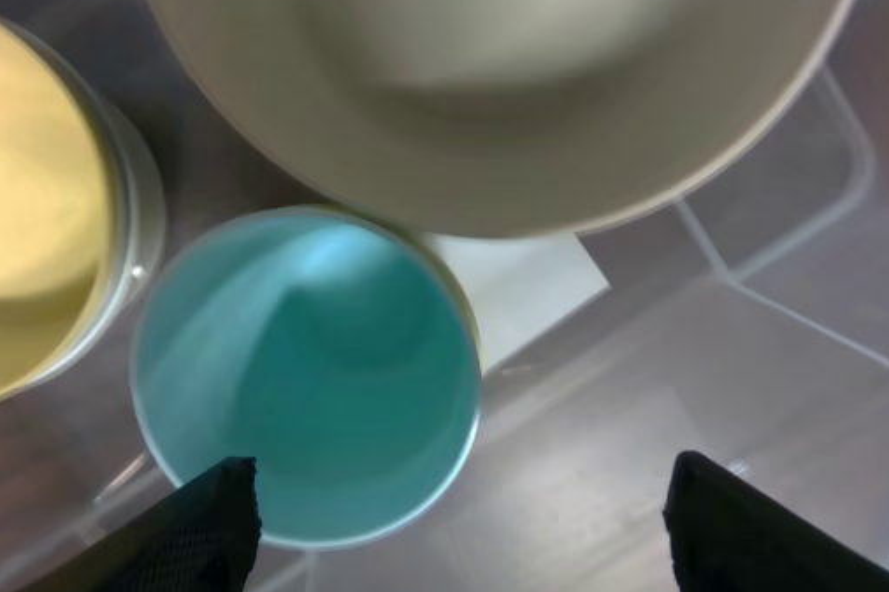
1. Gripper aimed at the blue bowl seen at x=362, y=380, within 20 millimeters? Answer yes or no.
No.
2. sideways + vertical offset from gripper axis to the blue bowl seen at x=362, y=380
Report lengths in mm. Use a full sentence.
The in-plane displacement from the gripper axis to the blue bowl seen at x=362, y=380 amounts to 30 millimeters left and 45 millimeters down.
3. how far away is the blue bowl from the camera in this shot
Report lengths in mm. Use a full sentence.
In camera coordinates, the blue bowl has a depth of 197 millimeters.
